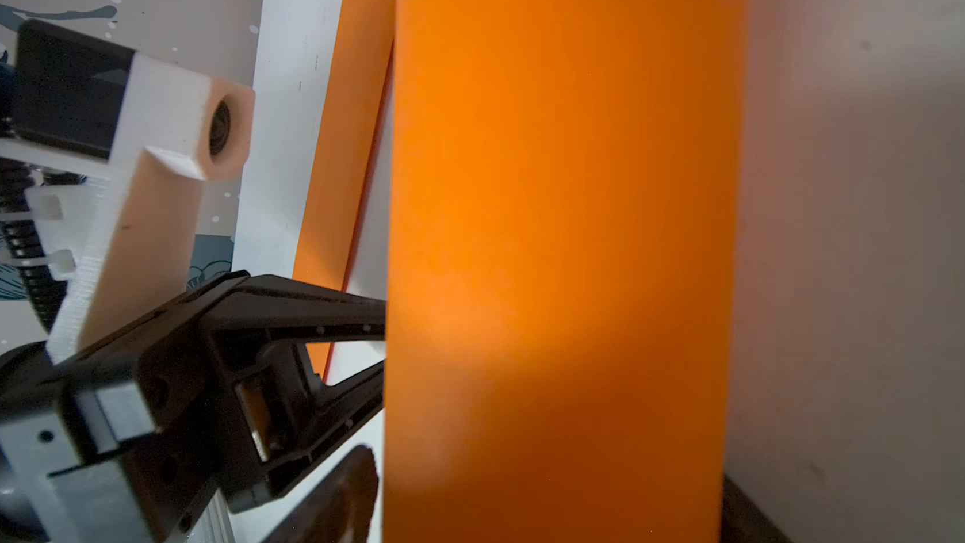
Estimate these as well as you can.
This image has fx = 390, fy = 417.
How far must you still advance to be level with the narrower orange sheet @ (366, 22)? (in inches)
8.3 in.

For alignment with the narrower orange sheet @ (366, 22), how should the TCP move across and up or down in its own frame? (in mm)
Left 99 mm / up 94 mm.

